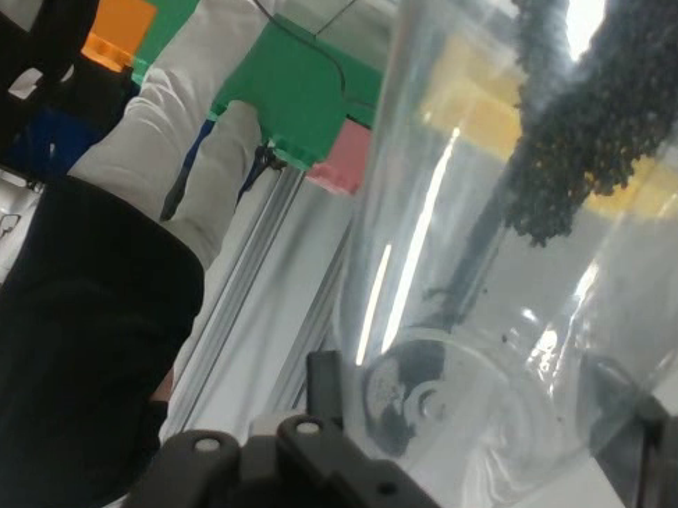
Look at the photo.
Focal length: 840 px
distance the surface at x=38, y=57 and the surface at x=205, y=326
(Unit: metres) A rough figure will do. Leave out the unit.
2.5
What's the as-the-crow-flies distance from the surface at x=185, y=404 to the surface at x=22, y=375? (Unit: metres) A rough figure will do. Leave out the unit.
2.2
Taking depth into account, what's the distance between the surface at x=277, y=213 and the surface at x=85, y=49? (Unit: metres) A rough figure will do. Leave out the unit.
1.5
From where this photo was taken, how far away is the surface at x=205, y=326? (Unit: metres) A rough figure will do. Leave out the unit.
3.8
